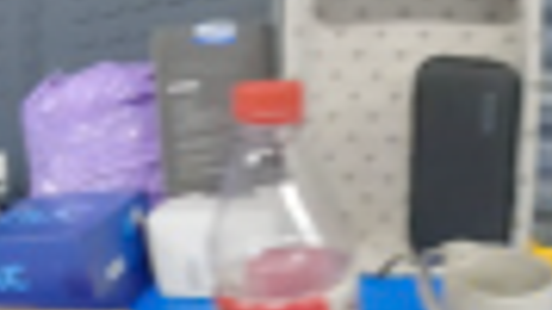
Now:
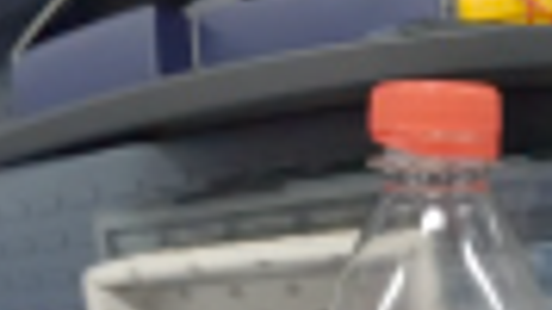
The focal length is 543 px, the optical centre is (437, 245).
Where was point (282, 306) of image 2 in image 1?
[416, 4]
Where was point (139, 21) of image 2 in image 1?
out of view
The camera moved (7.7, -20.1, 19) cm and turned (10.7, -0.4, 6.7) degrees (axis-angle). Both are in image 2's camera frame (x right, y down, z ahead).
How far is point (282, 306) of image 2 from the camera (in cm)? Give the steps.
Match in image 1: (416, 4)
Lens distortion: too large to triangulate
Depth ≈ 40.6 cm
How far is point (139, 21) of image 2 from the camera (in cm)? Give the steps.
Match in image 1: out of view, so can't triangulate
Depth ≈ 30.6 cm
